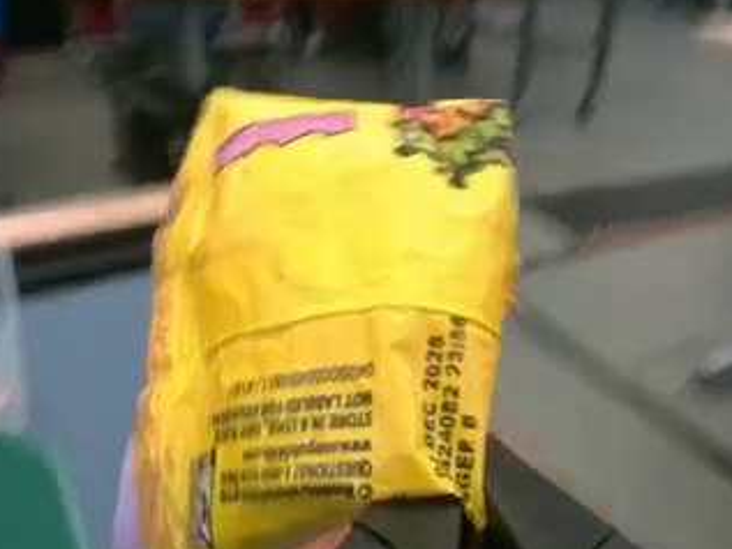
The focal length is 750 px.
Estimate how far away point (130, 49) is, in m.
3.384
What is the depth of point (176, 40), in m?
3.053
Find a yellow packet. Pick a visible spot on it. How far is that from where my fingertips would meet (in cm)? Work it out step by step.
Where the fingertips would meet: pixel (468, 461), depth ≈ 10.9 cm
Yellow packet: pixel (335, 268), depth ≈ 9.5 cm
Ahead = object depth - fingertip depth = 9.5 - 10.9 = -1.4 cm
Right of the fingertips ≈ -1.8 cm
Down from the fingertips ≈ -2.7 cm
Total distance = √(ahead² + right² + down²) = √((-1.4)² + (-1.8)² + (-2.7)²) = 3.5 cm
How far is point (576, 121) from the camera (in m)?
3.794
